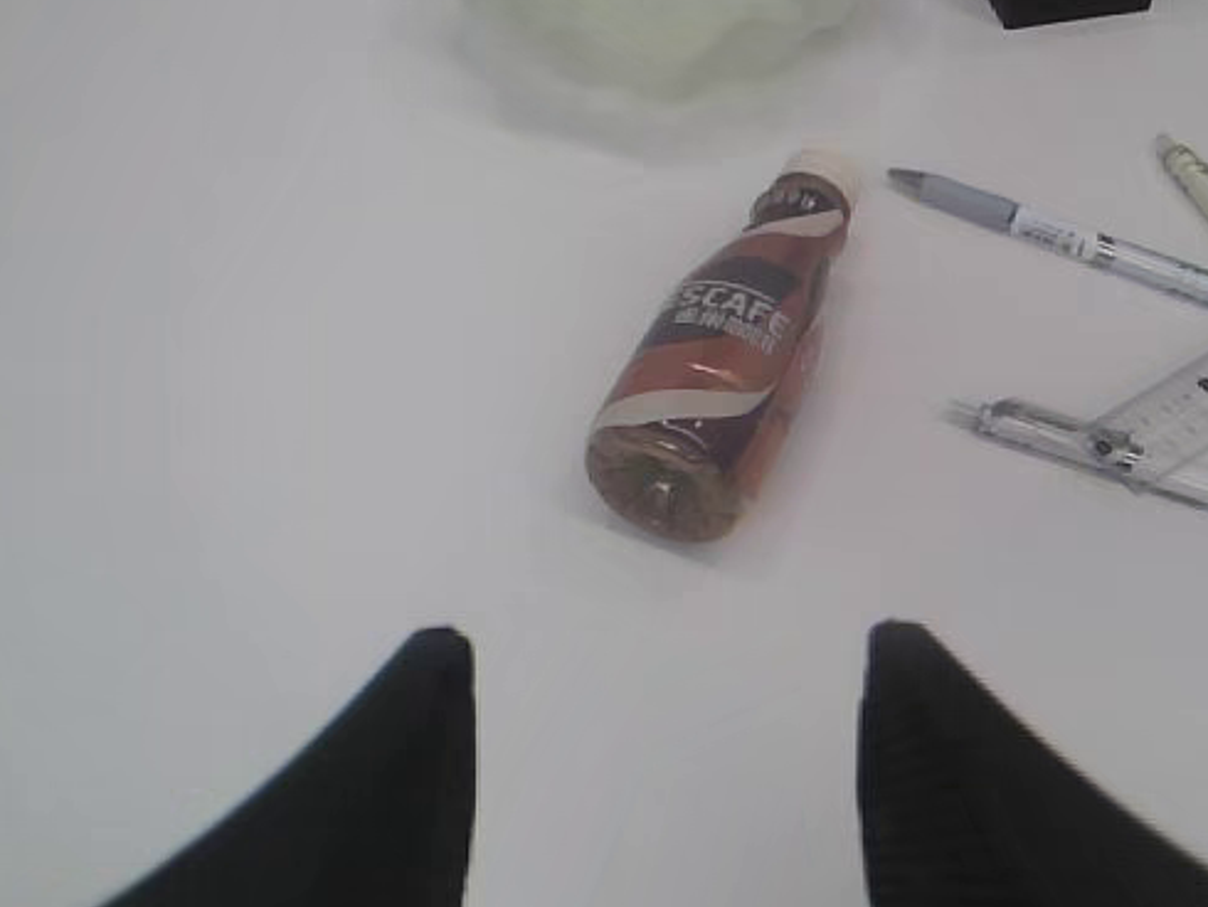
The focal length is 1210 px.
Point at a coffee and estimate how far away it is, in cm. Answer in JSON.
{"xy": [716, 366], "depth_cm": 38.2}
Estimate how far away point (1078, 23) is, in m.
0.581
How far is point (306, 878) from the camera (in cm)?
7.6
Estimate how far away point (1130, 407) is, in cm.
42.2
